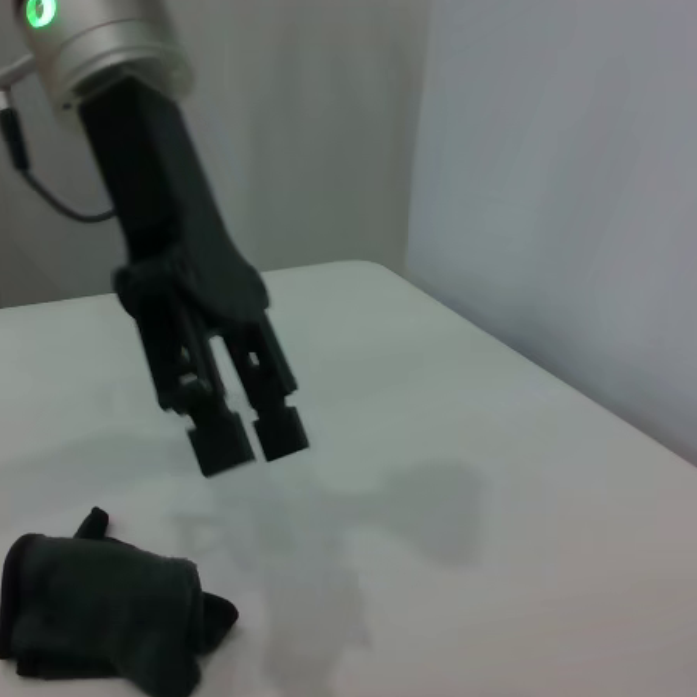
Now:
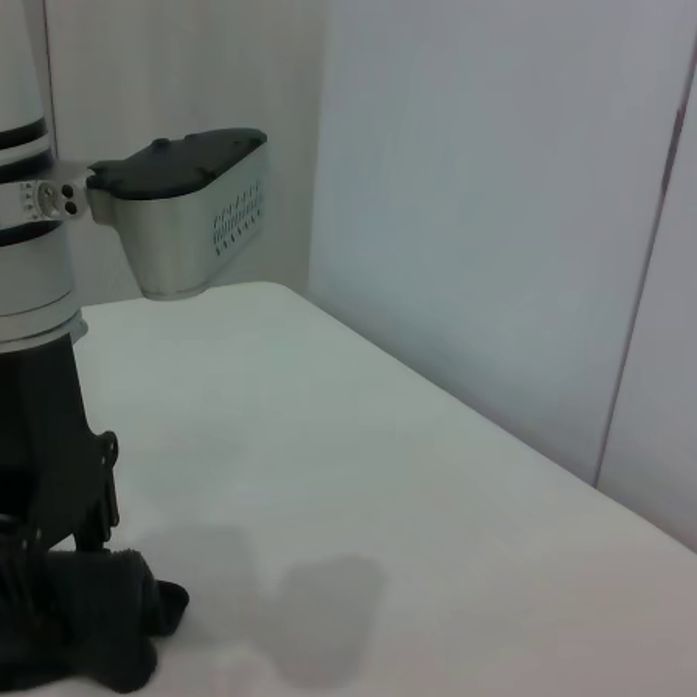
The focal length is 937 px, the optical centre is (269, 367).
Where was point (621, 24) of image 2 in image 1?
out of view
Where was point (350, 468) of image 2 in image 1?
[449, 452]
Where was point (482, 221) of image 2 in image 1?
[594, 200]
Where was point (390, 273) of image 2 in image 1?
[491, 254]
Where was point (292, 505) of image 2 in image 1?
[390, 488]
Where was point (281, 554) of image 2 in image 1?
[380, 538]
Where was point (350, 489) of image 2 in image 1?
[449, 474]
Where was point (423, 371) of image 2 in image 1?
[522, 356]
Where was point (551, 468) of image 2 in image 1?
[663, 459]
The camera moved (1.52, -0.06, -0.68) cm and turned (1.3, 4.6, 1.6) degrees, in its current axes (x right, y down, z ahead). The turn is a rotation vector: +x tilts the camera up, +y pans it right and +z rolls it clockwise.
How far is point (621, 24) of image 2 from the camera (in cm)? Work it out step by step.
In image 1: out of view, so can't triangulate
Estimated depth ≈ 54.7 cm
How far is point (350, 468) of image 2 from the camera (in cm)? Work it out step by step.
In image 1: (449, 452)
Lens distortion: small
With the camera's turn undone = (449, 452) rotated by (-1.3, -4.6, -1.6) degrees = (375, 468)
Disparity in x = 375 - 350 = 25 px
Pixels from centre = 375 - 269 = 106 px
Depth = (focal length × move right - pixels from centre × move ahead) / disparity = (937 × 1.52 - 106 × (-0.68)) / 25 = (1424.24 - (-72.08)) / 25 = 1496.32 / 25 = 59.9 cm
